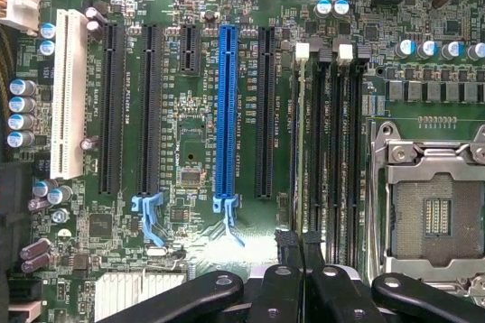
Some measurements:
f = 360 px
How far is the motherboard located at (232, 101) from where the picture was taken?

Close to 7.4 in.

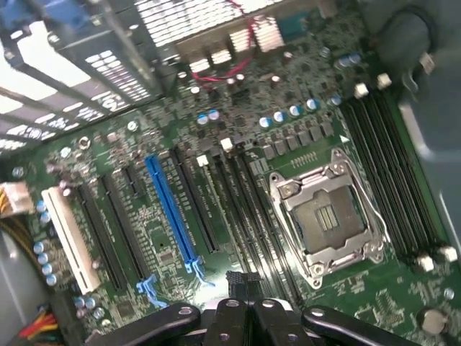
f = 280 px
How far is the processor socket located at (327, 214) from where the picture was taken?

Close to 9.2 in.

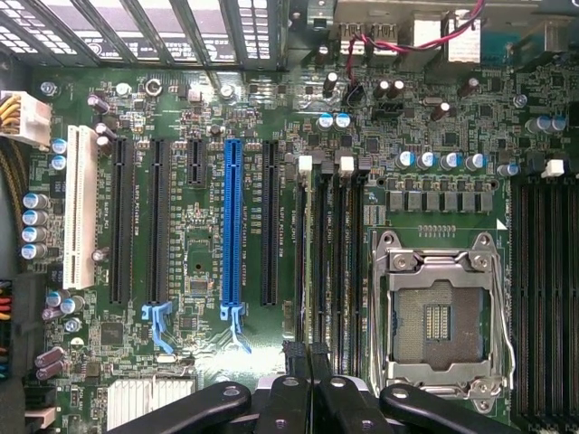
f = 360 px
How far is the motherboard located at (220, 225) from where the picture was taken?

Close to 7.9 in.

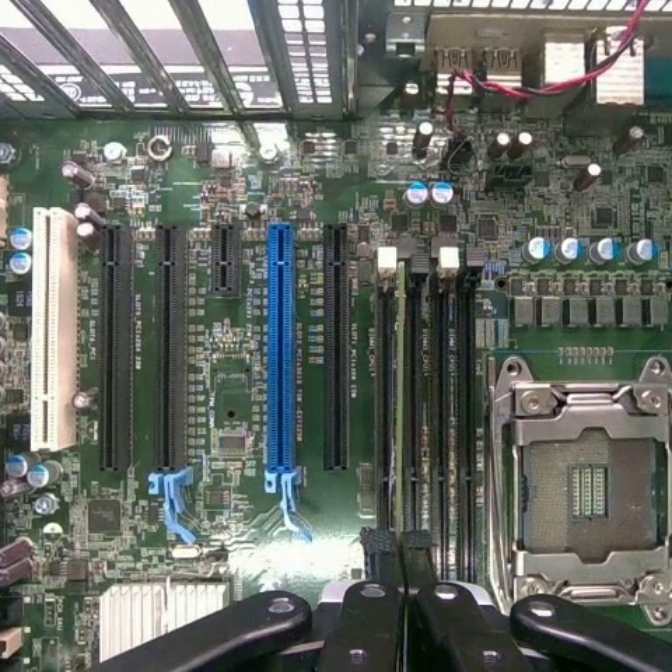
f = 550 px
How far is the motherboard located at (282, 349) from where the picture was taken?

Close to 8.0 in.

